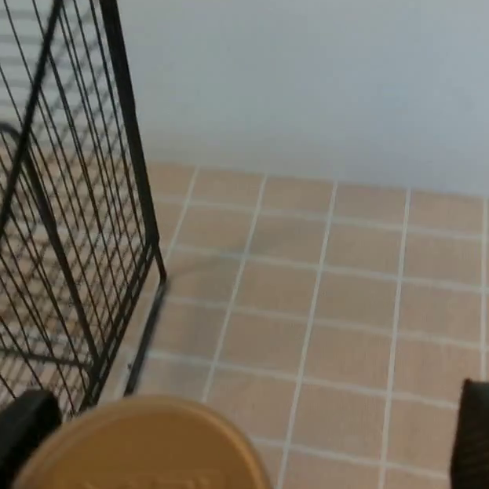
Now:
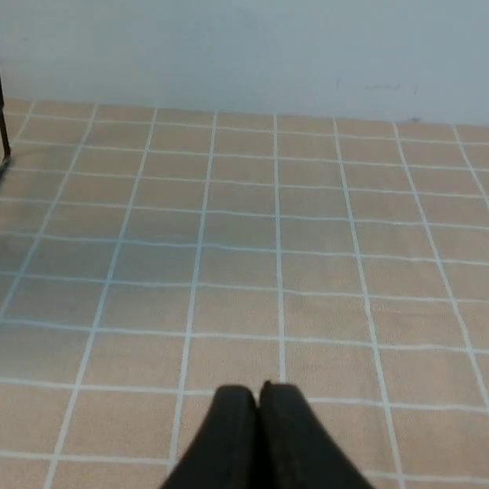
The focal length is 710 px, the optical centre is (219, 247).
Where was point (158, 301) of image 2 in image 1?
out of view
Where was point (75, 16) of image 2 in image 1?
[244, 88]
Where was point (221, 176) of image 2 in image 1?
[412, 327]
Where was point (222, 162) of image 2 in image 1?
[414, 298]
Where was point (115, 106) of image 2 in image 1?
[286, 181]
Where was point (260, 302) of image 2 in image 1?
out of view
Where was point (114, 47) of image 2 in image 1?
[290, 121]
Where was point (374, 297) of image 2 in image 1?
out of view
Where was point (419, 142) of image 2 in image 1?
out of view
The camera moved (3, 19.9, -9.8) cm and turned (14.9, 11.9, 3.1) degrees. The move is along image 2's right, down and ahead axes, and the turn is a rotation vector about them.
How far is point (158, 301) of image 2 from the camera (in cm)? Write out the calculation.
Same point in image 1: out of view, so can't triangulate
Depth ≈ 38.6 cm
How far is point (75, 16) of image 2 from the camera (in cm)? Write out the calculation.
Same point in image 1: (244, 88)
Lens distortion: small
Without the rotation = (244, 88) rotated by (-14.9, -11.9, -3.1) degrees = (92, 278)
Shift in y = 278 - 16 = 262 px
Pixels from centre = 278 - 247 = 31 px
Depth = (focal length × move down - pixels from centre × move ahead) / shift = (710 × 19.9 - 31 × (-9.8)) / 262 = (14129 - (-303.8)) / 262 = 14432.8 / 262 = 55.1 cm
